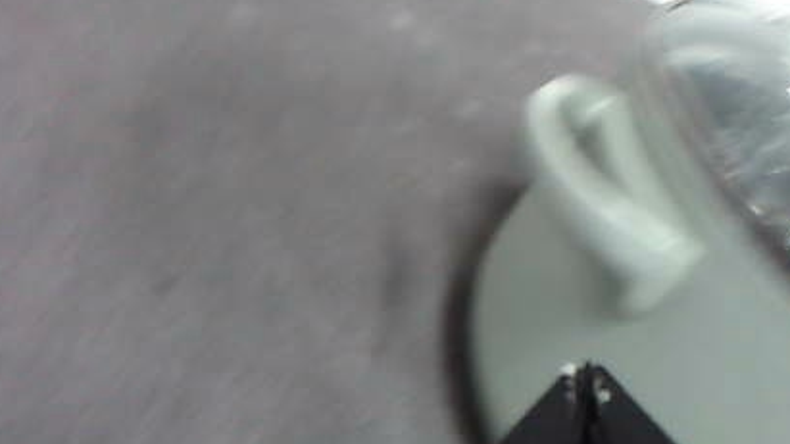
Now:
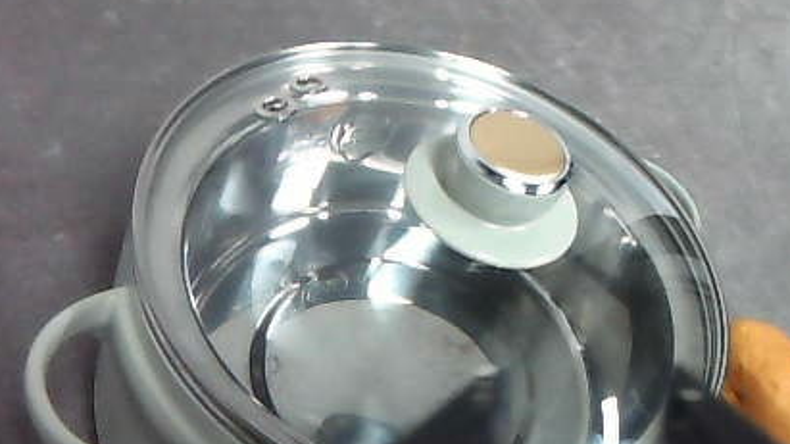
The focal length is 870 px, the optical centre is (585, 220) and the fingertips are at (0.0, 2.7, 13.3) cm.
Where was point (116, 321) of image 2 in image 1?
[608, 115]
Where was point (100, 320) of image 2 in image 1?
[592, 110]
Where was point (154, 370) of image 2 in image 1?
[650, 154]
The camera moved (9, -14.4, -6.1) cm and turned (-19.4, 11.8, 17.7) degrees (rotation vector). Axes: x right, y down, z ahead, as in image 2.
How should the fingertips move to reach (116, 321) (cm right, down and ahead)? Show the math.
Match in image 1: (608, 115)
Lens distortion: small
Without the rotation = (608, 115) rotated by (19.4, -11.8, -17.7) degrees = (333, -184)
Shift in y = -184 - 321 = -505 px
Pixels from centre = -184 - 220 = -404 px
Depth = (focal length × move down - pixels from centre × move ahead) / shift = (870 × (-14.4) - (-404) × (-6.1)) / (-505) = (-12528 - 2464.4) / (-505) = -14992.4 / (-505) = 29.7 cm
Right of the camera = (x - centre x) × depth / focal length = (116 - 585) × 29.7 / 870 = -16.0 cm
Down from the camera = (y - centre y) × depth / focal length = (321 - 220) × 29.7 / 870 = 3.4 cm
Offset = (right, down, depth) - fingertips = (-16.0, 3.4, 29.7) - (0.0, 2.7, 13.3) = (-16.0, 0.7, 16.4) cm
If I closed now, would that point be between the fingertips? no
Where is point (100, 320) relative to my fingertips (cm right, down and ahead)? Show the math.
Match in image 1: (592, 110)
Lens distortion: small
Without the rotation = (592, 110) rotated by (19.4, -11.8, -17.7) degrees = (314, -185)
Shift in y = -185 - 320 = -505 px
Pixels from centre = -185 - 220 = -405 px
Depth = (focal length × move down - pixels from centre × move ahead) / shift = (870 × (-14.4) - (-405) × (-6.1)) / (-505) = (-12528 - 2470.5) / (-505) = -14998.5 / (-505) = 29.7 cm
Right of the camera ≈ -16.4 cm
Down from the camera ≈ 3.4 cm
Offset = (right, down, depth) - fingertips = (-16.4, 3.4, 29.7) - (0.0, 2.7, 13.3) = (-16.4, 0.7, 16.4) cm
If I closed now, would that point be between the fingertips? no
